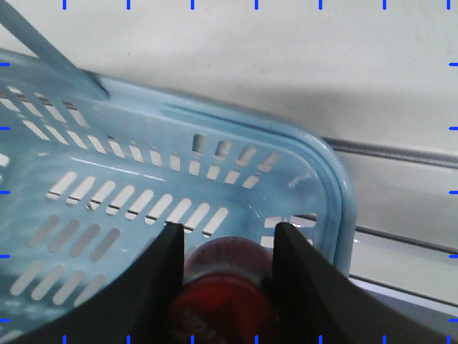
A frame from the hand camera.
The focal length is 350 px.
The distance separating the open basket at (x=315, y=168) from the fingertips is seven centimetres.
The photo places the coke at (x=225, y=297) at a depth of nine centimetres.
